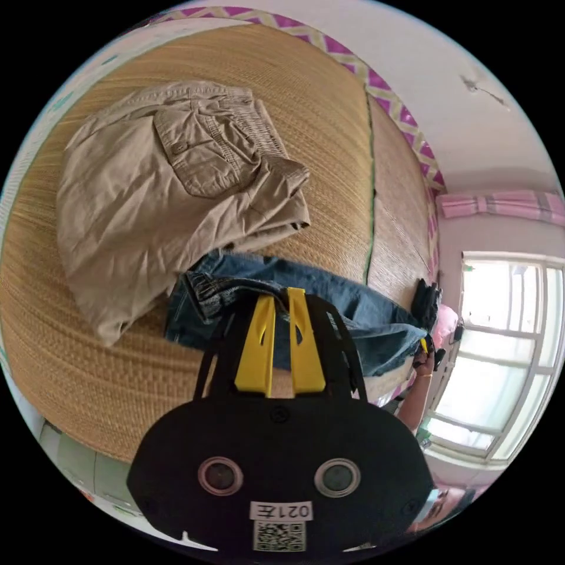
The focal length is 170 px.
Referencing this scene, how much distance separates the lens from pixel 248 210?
0.250 m

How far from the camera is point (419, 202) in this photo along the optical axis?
100.7cm

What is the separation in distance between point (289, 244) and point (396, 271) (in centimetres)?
62.9

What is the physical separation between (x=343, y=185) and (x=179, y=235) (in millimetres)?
482

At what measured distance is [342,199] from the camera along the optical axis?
441mm

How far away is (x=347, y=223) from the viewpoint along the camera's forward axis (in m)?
0.456

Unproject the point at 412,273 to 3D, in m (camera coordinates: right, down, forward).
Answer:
(0.786, -0.084, 0.841)

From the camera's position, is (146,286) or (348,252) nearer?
(146,286)

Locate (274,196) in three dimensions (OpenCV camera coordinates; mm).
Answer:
(-17, -161, 268)

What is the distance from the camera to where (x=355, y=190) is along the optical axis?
481 millimetres

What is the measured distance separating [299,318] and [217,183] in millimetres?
244

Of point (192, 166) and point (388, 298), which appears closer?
point (192, 166)

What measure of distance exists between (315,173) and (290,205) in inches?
7.07

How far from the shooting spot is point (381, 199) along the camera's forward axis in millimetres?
591

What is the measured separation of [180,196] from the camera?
0.646 ft

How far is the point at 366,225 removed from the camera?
0.515 m

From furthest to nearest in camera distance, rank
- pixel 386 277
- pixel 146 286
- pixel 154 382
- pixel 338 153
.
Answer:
pixel 386 277 → pixel 338 153 → pixel 154 382 → pixel 146 286

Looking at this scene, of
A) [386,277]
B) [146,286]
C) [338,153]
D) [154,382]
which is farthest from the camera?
[386,277]

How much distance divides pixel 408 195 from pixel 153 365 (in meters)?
1.443

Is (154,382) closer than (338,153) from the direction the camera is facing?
Yes

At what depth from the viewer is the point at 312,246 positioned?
1.278ft

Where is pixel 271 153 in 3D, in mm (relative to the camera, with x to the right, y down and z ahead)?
(-26, -265, 265)

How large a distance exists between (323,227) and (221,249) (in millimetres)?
270
